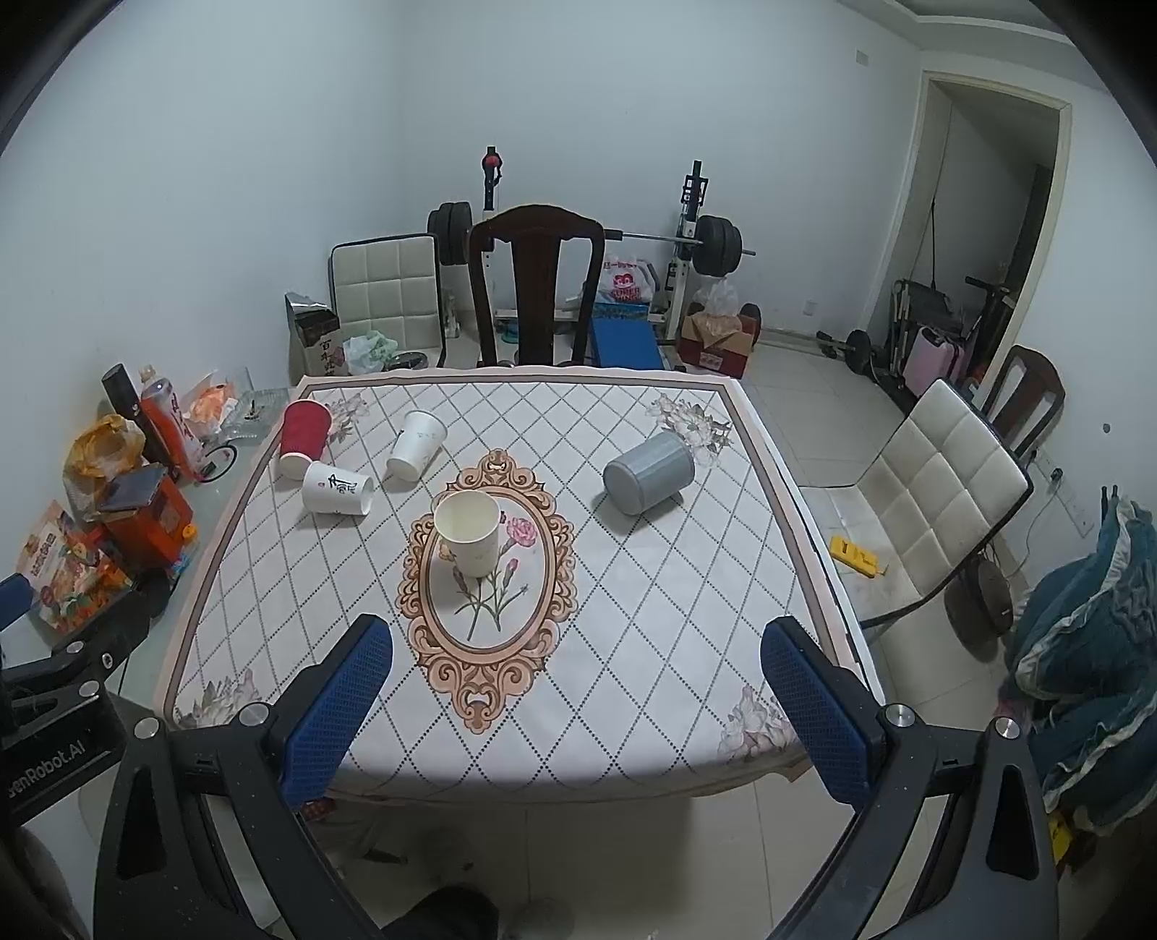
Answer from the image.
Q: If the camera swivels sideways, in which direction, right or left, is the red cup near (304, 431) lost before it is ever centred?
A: right
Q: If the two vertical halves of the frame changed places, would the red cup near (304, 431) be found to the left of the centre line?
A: no
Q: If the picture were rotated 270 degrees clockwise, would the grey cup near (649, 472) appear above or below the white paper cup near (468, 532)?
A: above
